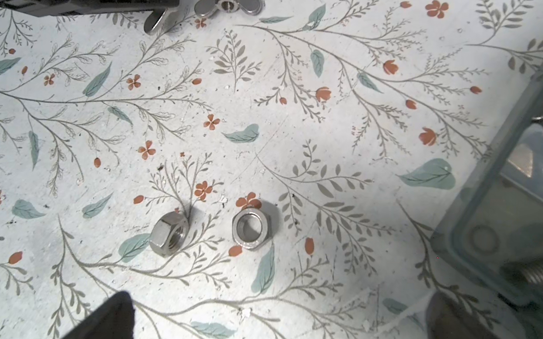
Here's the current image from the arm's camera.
Is point <385, 33> more remote from the camera than point <69, 3>?
A) No B) Yes
Answer:
B
Estimate the distance that separates point <385, 33> and point <69, 3>.
A) 11.8 inches B) 16.8 inches C) 8.2 inches
Answer:
C
Point <290, 5> — depth?
A) 13.9 inches B) 20.4 inches C) 9.5 inches
Answer:
C
How far off is point <151, 184> from whoever took this picture?
A) 4.1 inches B) 8.9 inches
Answer:
B
Give me the range from the camera to point <423, 114>.
A) 7.9 inches B) 14.4 inches
Answer:
A
Is point <541, 13> nearer than 4 inches to the camera or not?
A) Yes B) No
Answer:
B
Point <478, 252> — depth?
A) 6.8 inches B) 11.2 inches C) 4.2 inches
Answer:
A
Work out how far point <478, 252> is from point <541, 13>.
A) 14.6 inches B) 3.1 inches C) 31.7 inches D) 6.7 inches
Answer:
D
